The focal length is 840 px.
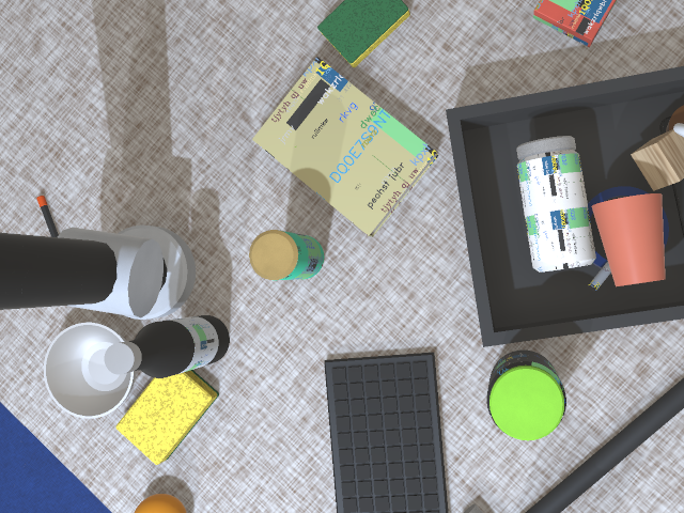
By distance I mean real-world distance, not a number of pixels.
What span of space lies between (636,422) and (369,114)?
0.458 m

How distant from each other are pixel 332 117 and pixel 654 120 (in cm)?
36.6

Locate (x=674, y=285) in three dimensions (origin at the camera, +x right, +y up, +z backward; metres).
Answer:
(0.373, -0.033, -0.920)

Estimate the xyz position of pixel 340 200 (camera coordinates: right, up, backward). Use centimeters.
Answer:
(-0.2, 6.5, -96.9)

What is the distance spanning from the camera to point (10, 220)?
3.553 feet

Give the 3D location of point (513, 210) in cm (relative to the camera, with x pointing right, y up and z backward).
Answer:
(19.8, 5.4, -95.7)

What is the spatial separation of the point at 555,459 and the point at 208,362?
41.5 centimetres

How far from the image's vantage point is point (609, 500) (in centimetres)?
93.2

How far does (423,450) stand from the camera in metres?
0.958

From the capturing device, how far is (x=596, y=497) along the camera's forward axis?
935mm

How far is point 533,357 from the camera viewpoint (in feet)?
2.870

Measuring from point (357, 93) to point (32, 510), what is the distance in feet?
5.061

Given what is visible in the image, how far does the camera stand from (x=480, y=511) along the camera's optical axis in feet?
3.098

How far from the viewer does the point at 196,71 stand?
1.039 m

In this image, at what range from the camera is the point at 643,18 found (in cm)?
93.5

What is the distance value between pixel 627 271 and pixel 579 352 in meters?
0.136

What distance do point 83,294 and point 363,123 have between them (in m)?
0.363

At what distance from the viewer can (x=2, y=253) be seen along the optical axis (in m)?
0.689
